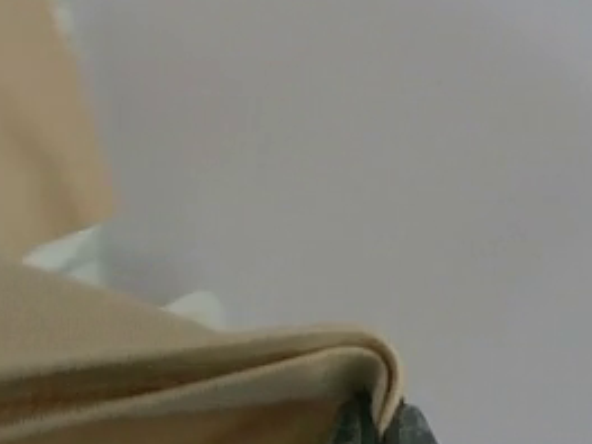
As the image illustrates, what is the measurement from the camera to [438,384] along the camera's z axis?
581mm

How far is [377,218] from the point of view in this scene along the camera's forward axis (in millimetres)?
567

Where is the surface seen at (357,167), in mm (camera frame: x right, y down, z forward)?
(40, -34, 564)

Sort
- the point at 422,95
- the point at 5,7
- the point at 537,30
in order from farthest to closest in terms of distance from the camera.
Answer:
the point at 5,7 > the point at 422,95 > the point at 537,30

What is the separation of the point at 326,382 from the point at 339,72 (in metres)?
0.411

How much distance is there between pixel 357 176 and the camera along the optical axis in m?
0.566

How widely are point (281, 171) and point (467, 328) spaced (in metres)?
0.160

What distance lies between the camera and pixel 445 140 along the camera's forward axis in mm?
536

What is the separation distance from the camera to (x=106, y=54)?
619 millimetres

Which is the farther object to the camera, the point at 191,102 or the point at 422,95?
the point at 191,102

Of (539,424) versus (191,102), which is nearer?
(539,424)

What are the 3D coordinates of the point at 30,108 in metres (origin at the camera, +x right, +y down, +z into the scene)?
(-0.165, -0.070, 0.583)

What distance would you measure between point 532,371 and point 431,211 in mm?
123

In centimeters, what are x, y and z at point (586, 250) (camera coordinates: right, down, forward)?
(17.6, 1.7, 51.7)

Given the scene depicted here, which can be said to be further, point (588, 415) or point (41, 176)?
point (41, 176)

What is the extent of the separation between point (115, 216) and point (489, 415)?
30.1 cm

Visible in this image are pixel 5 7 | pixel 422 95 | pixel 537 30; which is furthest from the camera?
pixel 5 7

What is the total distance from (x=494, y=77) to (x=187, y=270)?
25.9 cm

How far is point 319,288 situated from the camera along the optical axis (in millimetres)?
598

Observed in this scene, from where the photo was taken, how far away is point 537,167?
0.516m

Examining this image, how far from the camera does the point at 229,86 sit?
0.587 metres

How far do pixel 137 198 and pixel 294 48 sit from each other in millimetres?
163

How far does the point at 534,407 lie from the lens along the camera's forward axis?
21.92 inches
